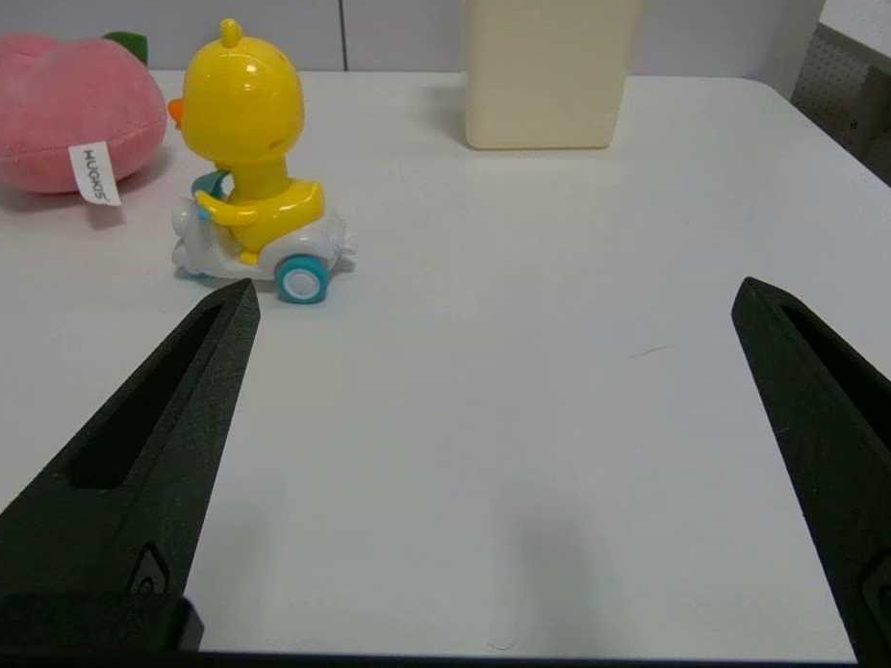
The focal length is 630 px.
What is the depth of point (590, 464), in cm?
23.4
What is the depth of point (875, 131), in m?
0.859
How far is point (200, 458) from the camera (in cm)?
9.2
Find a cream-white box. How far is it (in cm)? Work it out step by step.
Pixel: (546, 63)
Opposite edges: (467, 62), (630, 62)
Apparent span = 630 - 467 = 163 px
Real span ≈ 11.2 cm
Distance = focal length * real span / apparent span = 630 * 11.2 / 163 = 43.3 cm
